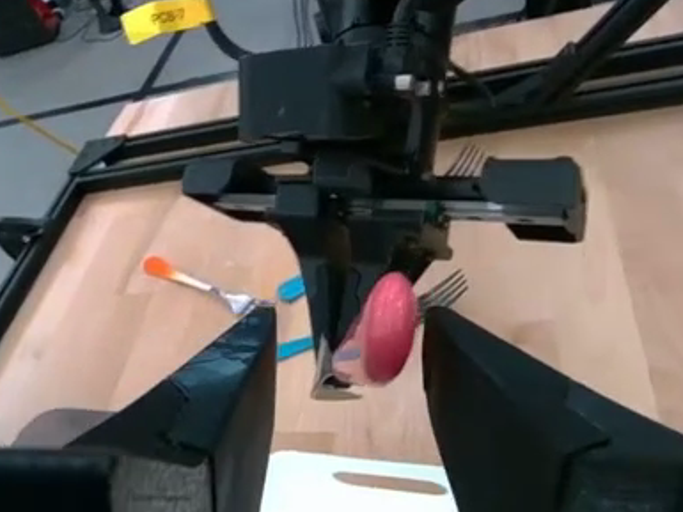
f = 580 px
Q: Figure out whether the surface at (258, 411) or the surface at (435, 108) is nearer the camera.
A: The surface at (258, 411)
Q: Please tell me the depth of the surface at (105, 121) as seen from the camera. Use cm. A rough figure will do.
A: 266 cm
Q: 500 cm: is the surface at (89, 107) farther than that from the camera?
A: Nope
